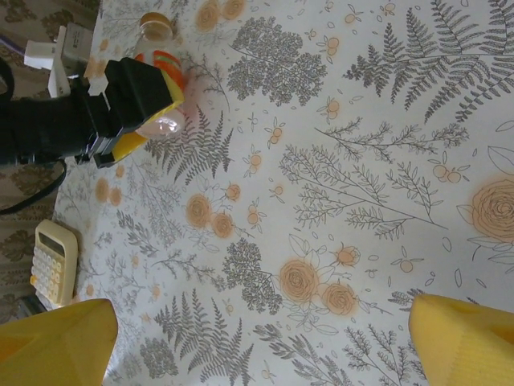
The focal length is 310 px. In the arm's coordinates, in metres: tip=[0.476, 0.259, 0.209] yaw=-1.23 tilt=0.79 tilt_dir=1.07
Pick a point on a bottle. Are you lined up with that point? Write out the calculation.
Bottle: pixel (156, 50)
Spot straight below the gripper: (393, 258)
Error right in the image ≈ -0.236 m
Error up in the image ≈ 0.238 m
Image right, in the arm's axes = (cos(yaw), sin(yaw)) = (cos(-1.23), sin(-1.23)) = (0.334, -0.942)
Image up, in the arm's axes = (-sin(yaw), cos(yaw)) = (0.942, 0.334)
Move = error right × image right + error up × image up = -0.236 × (0.334, -0.942) + 0.238 × (0.942, 0.334) = (0.145, 0.302) m
New position = tip + move = (0.476, 0.259) + (0.145, 0.302) = (0.621, 0.561) m
Length of the move = √(0.145² + 0.302²) = 0.335 m
Lined up (within 0.02 m)? 0.335 ≥ 0.02, so no
